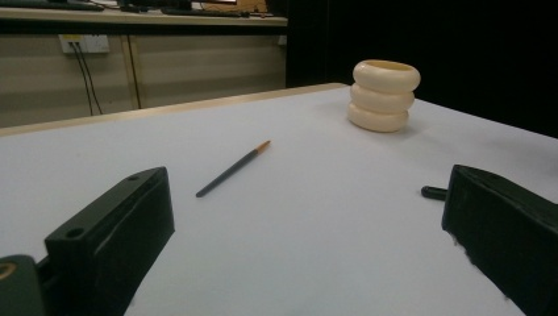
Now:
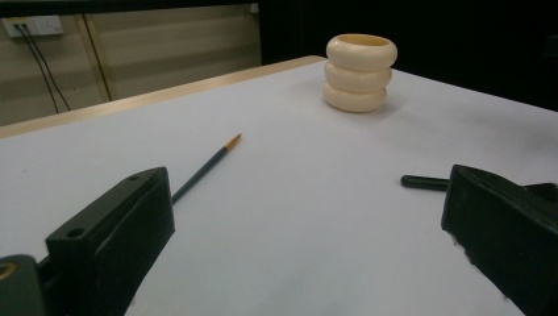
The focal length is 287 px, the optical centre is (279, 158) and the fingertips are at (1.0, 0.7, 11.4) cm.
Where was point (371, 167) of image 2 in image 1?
[392, 179]
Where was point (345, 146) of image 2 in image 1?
[367, 159]
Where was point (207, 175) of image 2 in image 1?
[235, 174]
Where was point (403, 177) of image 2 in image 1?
[423, 187]
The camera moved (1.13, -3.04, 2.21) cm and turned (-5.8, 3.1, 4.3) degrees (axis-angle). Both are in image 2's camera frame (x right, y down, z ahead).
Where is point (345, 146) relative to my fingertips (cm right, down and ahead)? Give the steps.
Same point in image 1: (367, 159)
Lens distortion: small
With the camera's turn undone = (367, 159) rotated by (5.8, -3.1, -4.3) degrees = (349, 124)
Parallax in y = 124 - 146 = -22 px
Pixels from centre = 124 - 158 = -34 px
Depth = (focal length * move down - pixels from centre * move ahead) / parallax = (287 * (-3.04) - (-34) * 2.21) / (-22) = (-872.48 - (-75.14)) / (-22) = -797.34 / (-22) = 36.2 cm
Right of the camera = (x - centre x) * depth / focal length = (345 - 279) * 36.2 / 287 = 8.3 cm
Down from the camera = (y - centre y) * depth / focal length = (146 - 158) * 36.2 / 287 = -1.5 cm
Offset = (right, down, depth) - fingertips = (8.3, -1.5, 36.2) - (1.0, 0.7, 11.4) = (7.3, -2.2, 24.8) cm
Between the fingers? no
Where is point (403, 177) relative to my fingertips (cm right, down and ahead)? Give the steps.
Same point in image 1: (423, 187)
Lens distortion: small
With the camera's turn undone = (423, 187) rotated by (5.8, -3.1, -4.3) degrees = (404, 148)
Parallax in y = 148 - 177 = -29 px
Pixels from centre = 148 - 158 = -10 px
Depth = (focal length * move down - pixels from centre * move ahead) / parallax = (287 * (-3.04) - (-10) * 2.21) / (-29) = (-872.48 - (-22.1)) / (-29) = -850.38 / (-29) = 29.3 cm
Right of the camera = (x - centre x) * depth / focal length = (403 - 279) * 29.3 / 287 = 12.7 cm
Down from the camera = (y - centre y) * depth / focal length = (177 - 158) * 29.3 / 287 = 1.9 cm
Offset = (right, down, depth) - fingertips = (12.7, 1.9, 29.3) - (1.0, 0.7, 11.4) = (11.7, 1.2, 17.9) cm
Between the fingers? no
